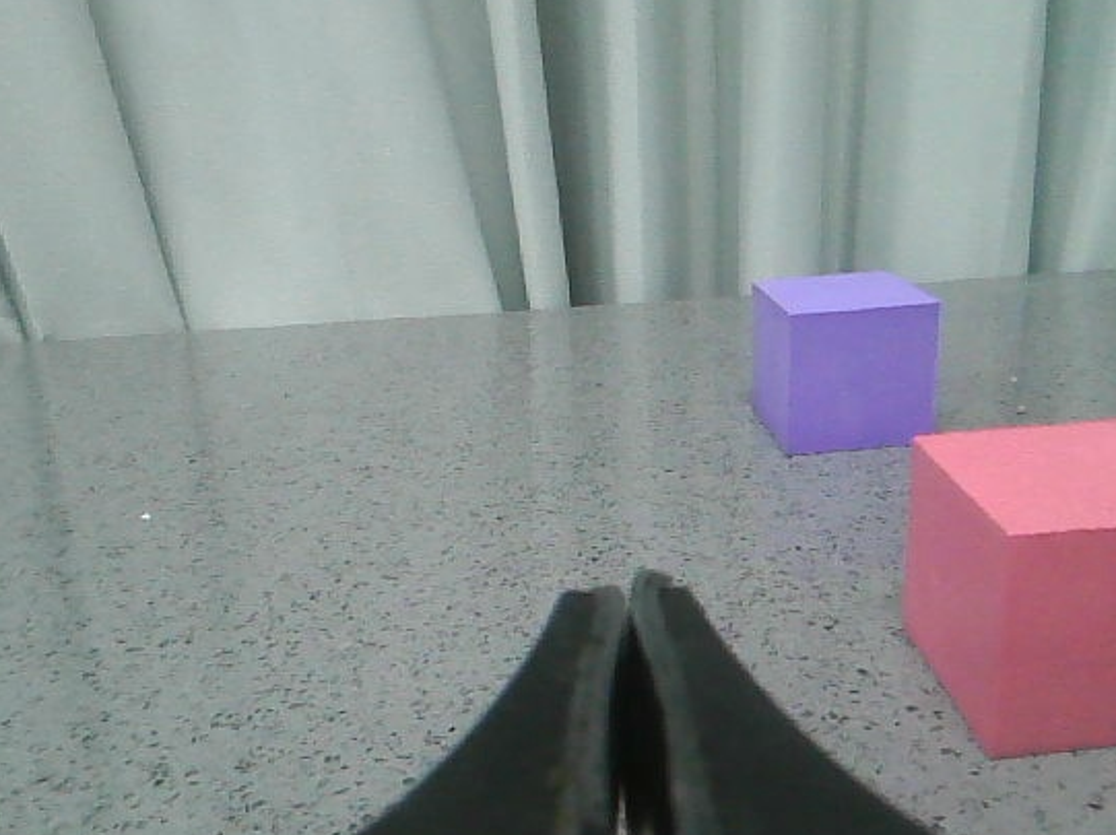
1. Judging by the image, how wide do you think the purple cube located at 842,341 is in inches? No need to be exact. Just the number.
3
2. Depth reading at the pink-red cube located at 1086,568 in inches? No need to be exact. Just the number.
9
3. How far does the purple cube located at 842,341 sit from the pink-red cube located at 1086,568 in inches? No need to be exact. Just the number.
7
